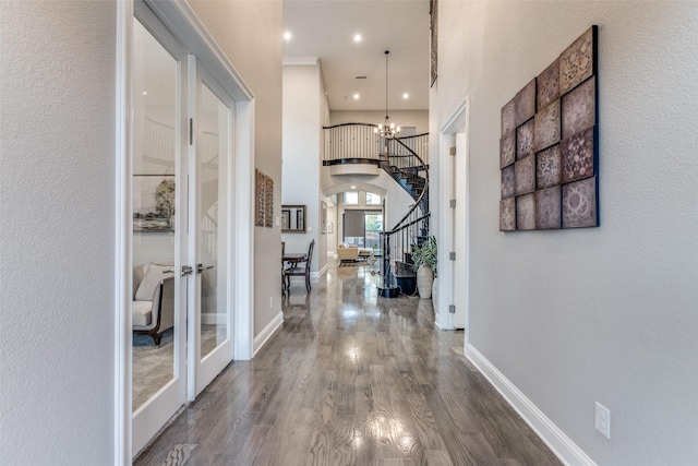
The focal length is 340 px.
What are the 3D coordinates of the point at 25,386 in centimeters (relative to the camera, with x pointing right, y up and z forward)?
(-95, -45, 101)

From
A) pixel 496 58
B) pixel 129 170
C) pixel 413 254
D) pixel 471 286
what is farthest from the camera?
pixel 413 254

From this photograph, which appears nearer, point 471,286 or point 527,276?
point 527,276

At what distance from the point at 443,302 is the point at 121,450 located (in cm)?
332

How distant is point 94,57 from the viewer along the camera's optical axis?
1.27 metres

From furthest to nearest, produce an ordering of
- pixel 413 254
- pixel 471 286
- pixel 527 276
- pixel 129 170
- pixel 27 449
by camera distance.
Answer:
pixel 413 254 → pixel 471 286 → pixel 527 276 → pixel 129 170 → pixel 27 449

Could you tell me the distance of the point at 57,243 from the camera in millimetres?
1114

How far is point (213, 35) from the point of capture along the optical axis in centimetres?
229

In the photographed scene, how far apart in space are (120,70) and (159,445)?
1.81 meters

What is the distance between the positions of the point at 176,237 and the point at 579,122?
226cm

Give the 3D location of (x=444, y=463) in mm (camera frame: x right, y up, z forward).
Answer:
(467, -1126, 1686)

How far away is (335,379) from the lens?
2668mm

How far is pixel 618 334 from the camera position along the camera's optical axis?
138 cm

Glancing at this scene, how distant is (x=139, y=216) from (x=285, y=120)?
291 inches

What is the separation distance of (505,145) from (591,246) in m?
1.07

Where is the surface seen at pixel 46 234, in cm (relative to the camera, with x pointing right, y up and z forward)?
(-95, 0, 108)

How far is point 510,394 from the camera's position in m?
2.26

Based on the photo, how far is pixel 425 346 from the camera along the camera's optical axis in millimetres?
3453

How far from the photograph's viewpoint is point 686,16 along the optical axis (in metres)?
1.11

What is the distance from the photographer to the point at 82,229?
1220 mm

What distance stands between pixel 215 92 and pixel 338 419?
2.48m

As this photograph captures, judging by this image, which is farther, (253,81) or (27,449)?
(253,81)

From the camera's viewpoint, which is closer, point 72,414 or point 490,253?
point 72,414
